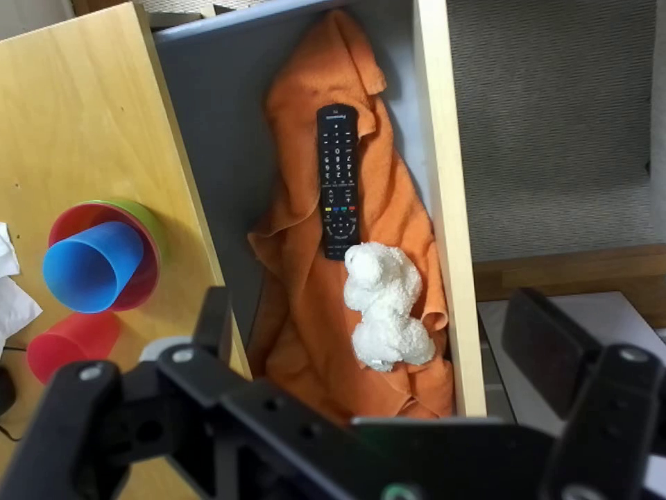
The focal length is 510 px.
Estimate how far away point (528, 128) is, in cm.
113.4
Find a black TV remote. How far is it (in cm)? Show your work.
Location: (336, 117)
Opposite edges: (336, 104), (339, 259)
Size in the image = √((339 - 336)² + (259 - 104)²) = 155 px
True size ≈ 20.9 cm
Depth = focal length · true size / size in the image = 510 · 20.9 / 155 = 68.8 cm
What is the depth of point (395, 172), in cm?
68.6
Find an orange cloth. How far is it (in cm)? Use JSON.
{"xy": [304, 321], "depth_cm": 77.6}
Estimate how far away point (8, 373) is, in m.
0.668
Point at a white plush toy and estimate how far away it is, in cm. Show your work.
Location: (381, 289)
Opposite edges: (372, 242), (397, 361)
Size in the image = √((397 - 372)² + (361 - 242)²) = 122 px
True size ≈ 15.7 cm
Depth = focal length · true size / size in the image = 510 · 15.7 / 122 = 65.6 cm
